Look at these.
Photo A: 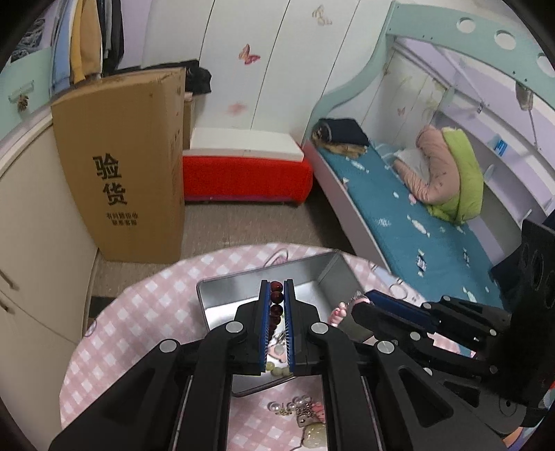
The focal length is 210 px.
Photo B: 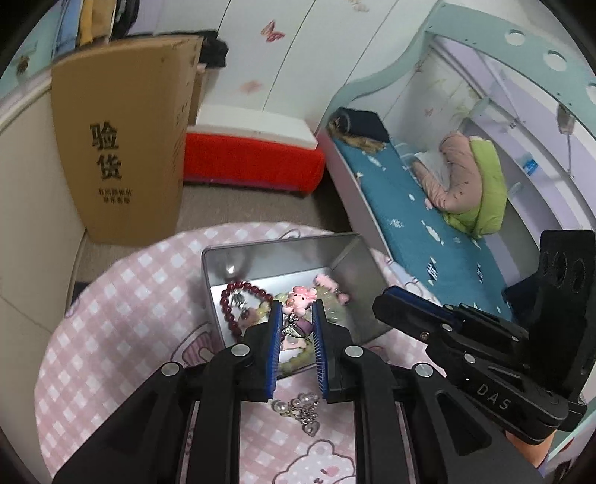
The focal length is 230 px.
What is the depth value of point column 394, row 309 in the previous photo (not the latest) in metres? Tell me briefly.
It's 0.127 metres away.
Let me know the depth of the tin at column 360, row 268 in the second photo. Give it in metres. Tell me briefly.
Maybe 0.218 metres.
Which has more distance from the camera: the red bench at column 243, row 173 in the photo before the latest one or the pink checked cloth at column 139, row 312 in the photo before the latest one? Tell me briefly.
The red bench is the more distant one.
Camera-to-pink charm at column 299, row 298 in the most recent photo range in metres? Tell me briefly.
About 0.137 metres.
